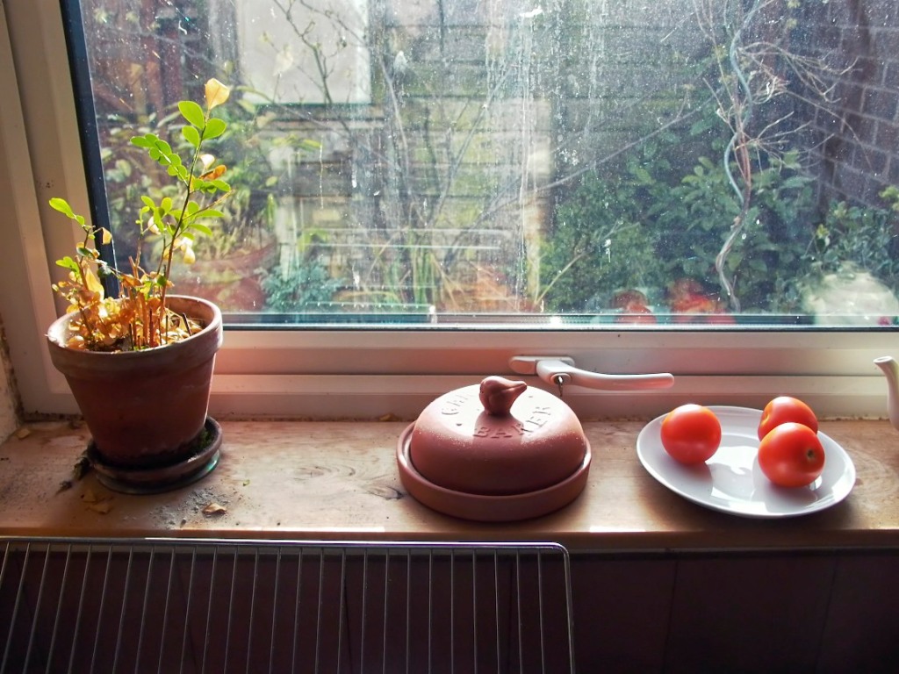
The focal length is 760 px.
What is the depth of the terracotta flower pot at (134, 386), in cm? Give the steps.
Edges: (46, 341), (222, 341)
Physical span: about 20.1 cm
Span in pixels = 222 - 46 = 176 px
Distance from the camera = focal length * physical span / span in pixels = 760 * 20.1 / 176 = 86.8 cm
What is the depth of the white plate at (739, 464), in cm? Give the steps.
Edges: (643, 427), (845, 498)
Physical span: about 25.9 cm
Span in pixels = sqrt((845 - 643)^2 + (498 - 427)^2) = 214 px
Distance from the camera = focal length * physical span / span in pixels = 760 * 25.9 / 214 = 92.0 cm
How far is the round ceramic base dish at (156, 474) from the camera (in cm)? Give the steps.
Edges: (90, 469), (221, 441)
Physical span: about 16.2 cm
Span in pixels = sqrt((221 - 90)^2 + (469 - 441)^2) = 134 px
Distance from the camera = focal length * physical span / span in pixels = 760 * 16.2 / 134 = 91.9 cm
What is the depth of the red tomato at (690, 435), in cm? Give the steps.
Edges: (690, 403), (690, 466)
Physical span: about 7.5 cm
Span in pixels = 466 - 403 = 63 px
Distance from the camera = focal length * physical span / span in pixels = 760 * 7.5 / 63 = 90.5 cm
